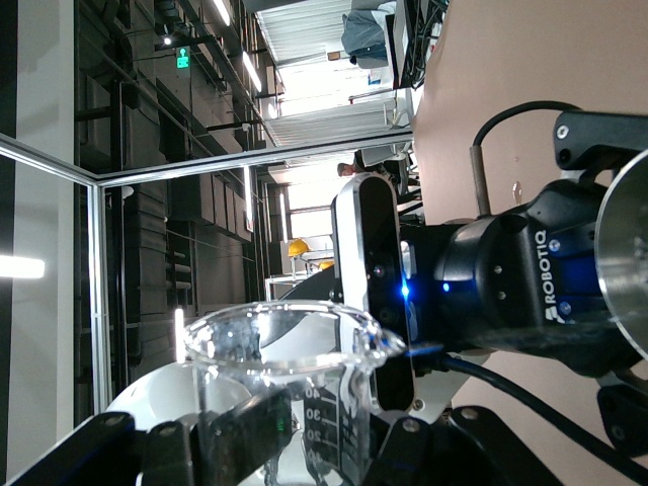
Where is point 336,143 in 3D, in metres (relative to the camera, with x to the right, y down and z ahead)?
(0.035, -0.348, 1.347)

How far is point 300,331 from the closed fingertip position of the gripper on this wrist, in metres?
0.049

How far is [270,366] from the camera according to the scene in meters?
0.098

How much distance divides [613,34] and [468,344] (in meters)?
0.326

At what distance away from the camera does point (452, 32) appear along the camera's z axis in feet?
2.504

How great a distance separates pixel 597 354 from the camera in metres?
0.119

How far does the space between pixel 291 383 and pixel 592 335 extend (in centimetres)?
9.2

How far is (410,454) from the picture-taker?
0.094 m

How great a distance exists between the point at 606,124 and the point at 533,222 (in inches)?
1.45

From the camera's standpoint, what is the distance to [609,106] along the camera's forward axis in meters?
0.338

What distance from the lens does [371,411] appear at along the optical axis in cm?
11.6

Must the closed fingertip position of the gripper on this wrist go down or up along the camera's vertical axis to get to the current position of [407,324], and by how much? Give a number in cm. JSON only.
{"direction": "up", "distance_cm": 2.9}

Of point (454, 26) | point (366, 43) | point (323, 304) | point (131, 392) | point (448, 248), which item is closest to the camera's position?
point (323, 304)

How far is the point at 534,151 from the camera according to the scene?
48.5cm

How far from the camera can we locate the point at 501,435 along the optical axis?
92 mm

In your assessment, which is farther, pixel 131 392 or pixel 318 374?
pixel 131 392

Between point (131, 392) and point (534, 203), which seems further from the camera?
point (131, 392)

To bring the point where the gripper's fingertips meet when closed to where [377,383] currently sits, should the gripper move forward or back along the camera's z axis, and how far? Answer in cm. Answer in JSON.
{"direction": "back", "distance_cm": 2.2}

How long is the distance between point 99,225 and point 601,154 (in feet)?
4.884

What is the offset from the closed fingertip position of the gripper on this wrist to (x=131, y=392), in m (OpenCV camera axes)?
(-0.185, 0.089, 0.227)

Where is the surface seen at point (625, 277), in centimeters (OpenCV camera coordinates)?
(7.8, 0.9, 10.1)

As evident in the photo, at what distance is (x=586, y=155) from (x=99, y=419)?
152mm

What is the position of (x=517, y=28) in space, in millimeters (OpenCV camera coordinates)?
(241, -271, 488)

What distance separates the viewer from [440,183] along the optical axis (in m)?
1.002

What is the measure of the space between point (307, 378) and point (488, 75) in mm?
640

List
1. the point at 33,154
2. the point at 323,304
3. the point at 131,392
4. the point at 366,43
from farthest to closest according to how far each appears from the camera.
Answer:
1. the point at 366,43
2. the point at 33,154
3. the point at 131,392
4. the point at 323,304

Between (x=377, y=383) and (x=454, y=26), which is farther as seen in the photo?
(x=454, y=26)
